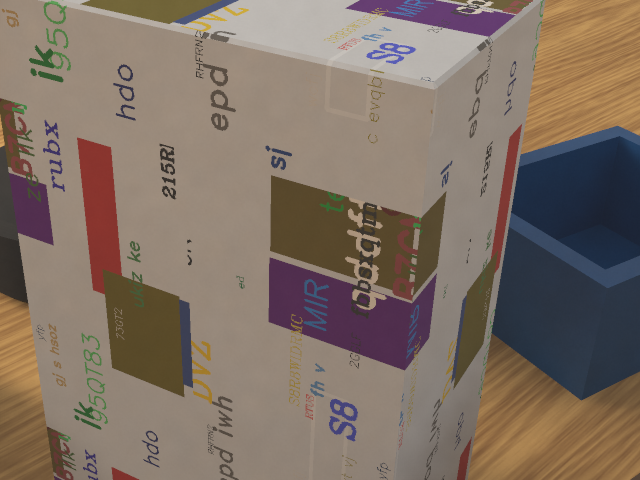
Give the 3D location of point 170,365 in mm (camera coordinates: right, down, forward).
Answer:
(-35, 29, 220)

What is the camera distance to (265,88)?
17.2 centimetres

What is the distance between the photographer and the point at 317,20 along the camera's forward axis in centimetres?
18.2

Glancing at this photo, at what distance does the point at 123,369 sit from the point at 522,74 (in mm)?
117

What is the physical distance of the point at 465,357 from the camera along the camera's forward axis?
23.1cm

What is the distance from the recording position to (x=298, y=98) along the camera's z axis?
0.169 meters

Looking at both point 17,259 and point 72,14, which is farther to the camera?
point 17,259

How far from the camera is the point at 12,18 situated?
0.639 feet

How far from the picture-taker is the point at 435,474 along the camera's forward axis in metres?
0.237

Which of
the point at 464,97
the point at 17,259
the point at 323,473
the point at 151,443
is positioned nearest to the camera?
the point at 464,97

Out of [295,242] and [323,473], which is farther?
[323,473]

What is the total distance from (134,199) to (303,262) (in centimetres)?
4.2

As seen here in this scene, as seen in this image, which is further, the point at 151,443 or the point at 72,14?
the point at 151,443

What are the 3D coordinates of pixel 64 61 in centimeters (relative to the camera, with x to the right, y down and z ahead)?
(-5.2, -3.7, 19.3)

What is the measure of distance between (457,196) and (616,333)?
0.509 feet

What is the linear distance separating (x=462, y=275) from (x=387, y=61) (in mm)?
60

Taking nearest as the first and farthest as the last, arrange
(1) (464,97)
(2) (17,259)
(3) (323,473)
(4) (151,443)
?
1. (1) (464,97)
2. (3) (323,473)
3. (4) (151,443)
4. (2) (17,259)

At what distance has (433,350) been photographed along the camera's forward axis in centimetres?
20.1

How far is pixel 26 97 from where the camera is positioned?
0.666 feet

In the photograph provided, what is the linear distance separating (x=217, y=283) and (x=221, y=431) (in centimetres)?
4.2

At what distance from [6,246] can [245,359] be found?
0.560 ft

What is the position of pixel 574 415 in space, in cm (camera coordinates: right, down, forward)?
(8.6, 5.9, 31.7)

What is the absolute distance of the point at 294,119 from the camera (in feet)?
0.563
